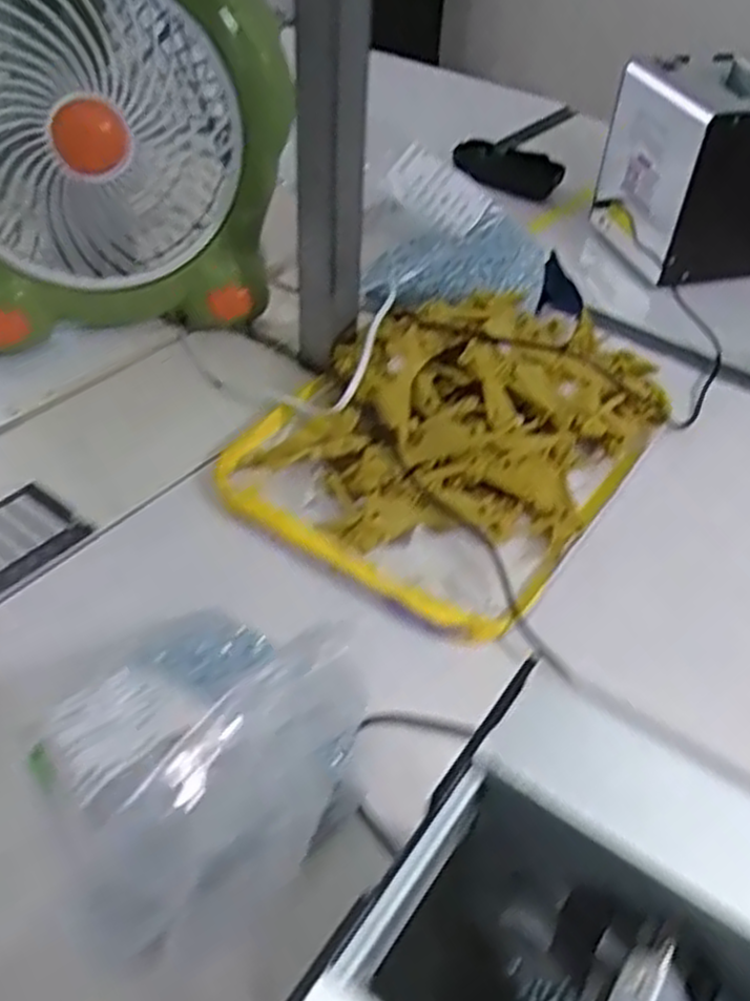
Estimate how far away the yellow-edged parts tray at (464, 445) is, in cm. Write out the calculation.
Edges: (583, 318), (386, 600)
Physical size: about 21.2 cm
Apparent size = sqrt((583 - 386)^2 + (600 - 318)^2) = 344 px
Focal length: about 810 px
Depth = focal length * physical size / apparent size = 810 * 21.2 / 344 = 49.9 cm
